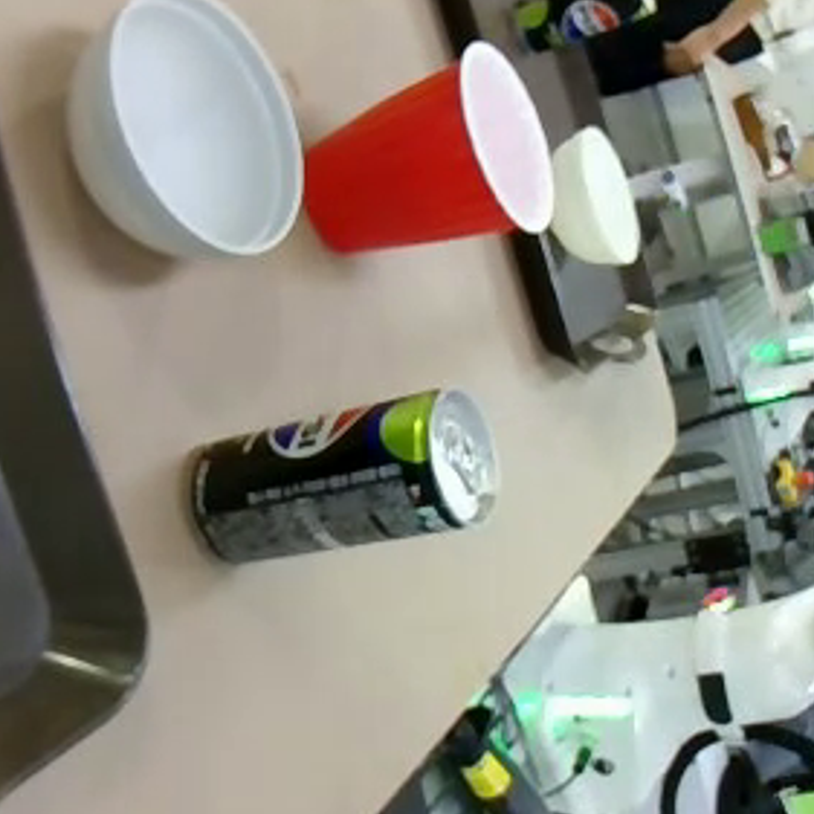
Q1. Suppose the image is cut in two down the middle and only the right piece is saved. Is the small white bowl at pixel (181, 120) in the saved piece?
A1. No.

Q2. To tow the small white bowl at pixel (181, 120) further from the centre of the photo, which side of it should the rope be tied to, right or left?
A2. Left.

